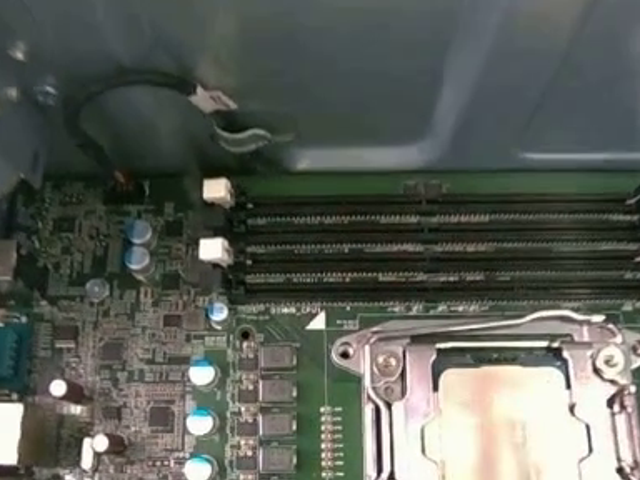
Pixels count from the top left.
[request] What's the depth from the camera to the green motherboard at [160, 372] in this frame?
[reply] 20.7 cm.
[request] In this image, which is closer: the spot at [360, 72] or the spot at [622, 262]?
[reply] The spot at [360, 72].
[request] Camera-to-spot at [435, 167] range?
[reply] 23.2 cm.
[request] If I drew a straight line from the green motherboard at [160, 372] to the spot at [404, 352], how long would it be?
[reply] 7.7 cm.
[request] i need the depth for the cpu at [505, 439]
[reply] 19.3 cm.
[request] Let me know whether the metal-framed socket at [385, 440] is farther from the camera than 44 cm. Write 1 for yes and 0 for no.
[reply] 0
